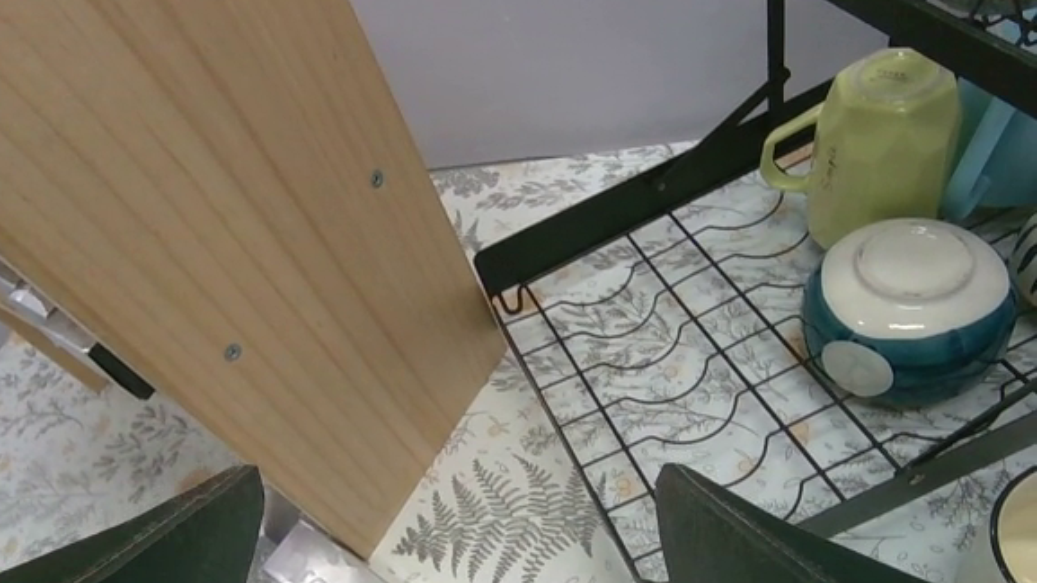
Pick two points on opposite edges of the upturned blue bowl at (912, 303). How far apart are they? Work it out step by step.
True size ~ 10.8 cm
Edges: (909, 218), (909, 403)
Size in the image = 403 - 218 = 185 px
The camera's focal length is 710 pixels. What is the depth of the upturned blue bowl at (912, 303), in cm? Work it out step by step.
Distance = focal length * true size / size in the image = 710 * 10.8 / 185 = 41.4 cm
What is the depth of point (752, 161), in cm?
54.1
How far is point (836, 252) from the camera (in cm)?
42.0
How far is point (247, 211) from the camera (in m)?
0.34
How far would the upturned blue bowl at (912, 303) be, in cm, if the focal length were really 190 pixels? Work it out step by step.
Distance = focal length * true size / size in the image = 190 * 10.8 / 185 = 11.1 cm
